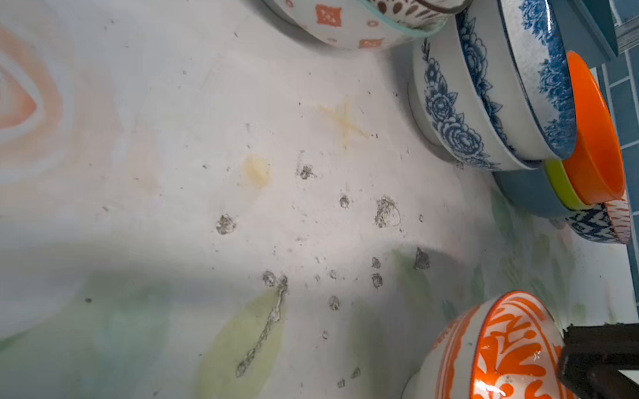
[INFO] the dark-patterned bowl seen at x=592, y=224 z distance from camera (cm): 33.4
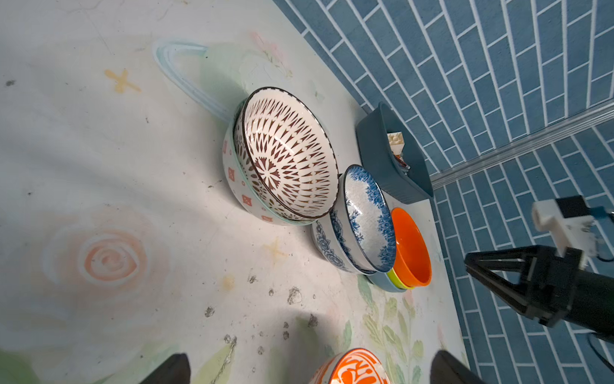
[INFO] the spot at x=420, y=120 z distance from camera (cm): 70.5
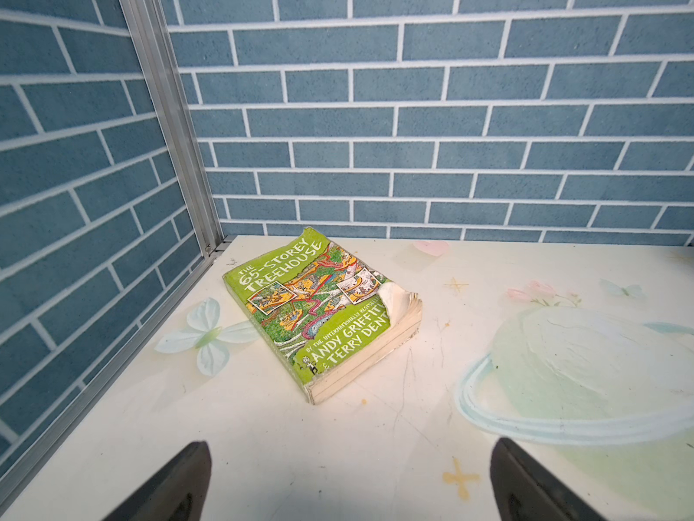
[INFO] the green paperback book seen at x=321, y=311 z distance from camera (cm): 27.7
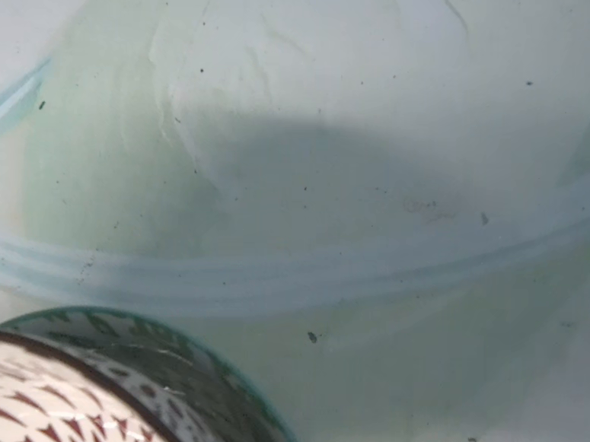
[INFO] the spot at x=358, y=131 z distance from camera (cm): 17.6
